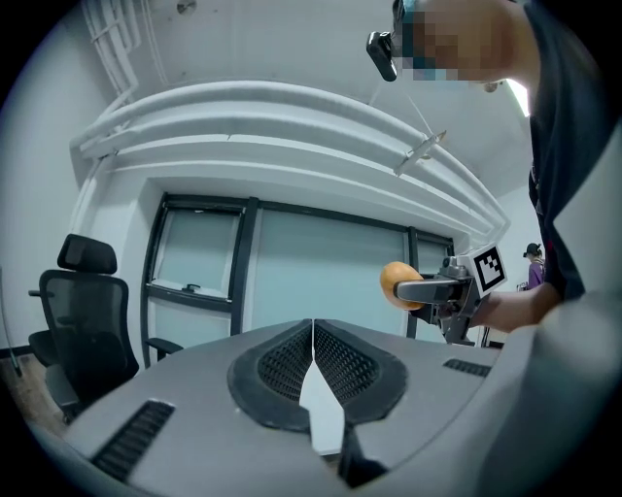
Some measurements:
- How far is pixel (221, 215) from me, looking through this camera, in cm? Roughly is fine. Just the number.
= 119
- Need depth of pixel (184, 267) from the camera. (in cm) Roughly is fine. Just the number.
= 105
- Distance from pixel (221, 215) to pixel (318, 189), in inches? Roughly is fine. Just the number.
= 35
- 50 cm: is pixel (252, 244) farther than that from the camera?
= yes
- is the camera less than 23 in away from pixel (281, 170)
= no
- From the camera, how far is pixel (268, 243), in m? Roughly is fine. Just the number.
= 1.26
